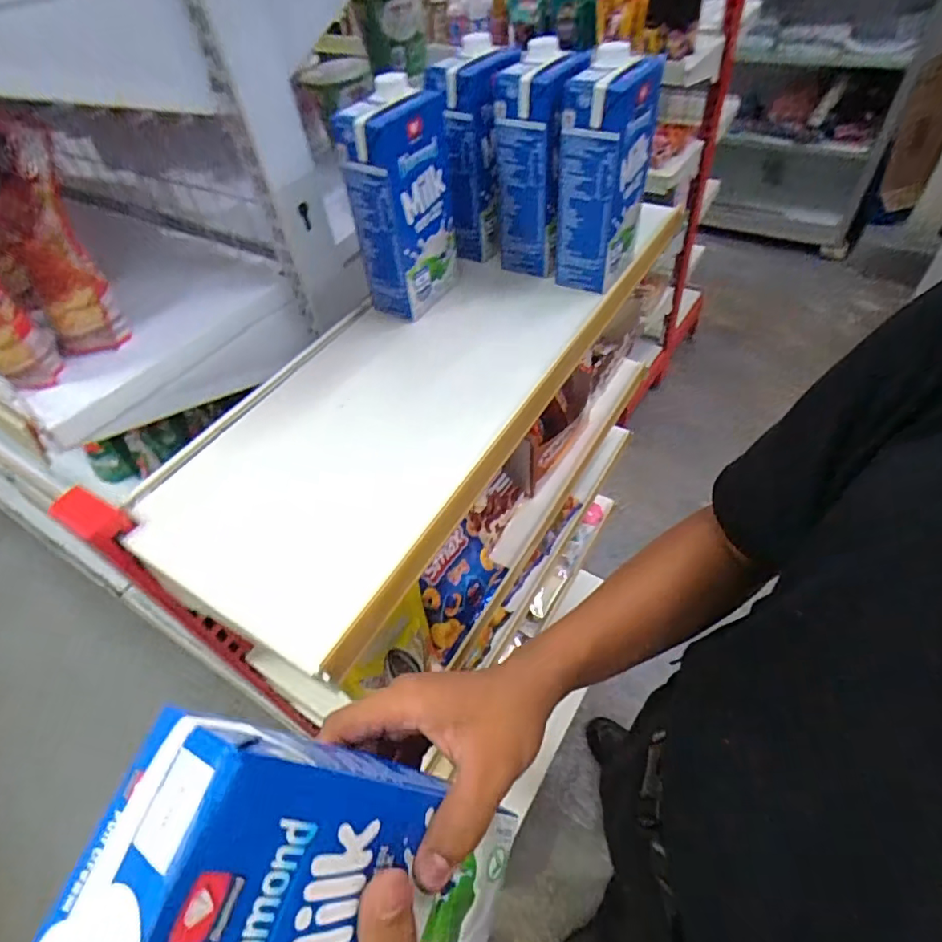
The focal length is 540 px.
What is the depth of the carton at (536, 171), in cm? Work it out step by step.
Edge pixels: (550, 37), (509, 271)
Physical size: about 24.8 cm
Size in pixels = sqrt((550 - 509)^2 + (271 - 37)^2) = 238 px
Depth = focal length * physical size / size in pixels = 540 * 24.8 / 238 = 56.3 cm
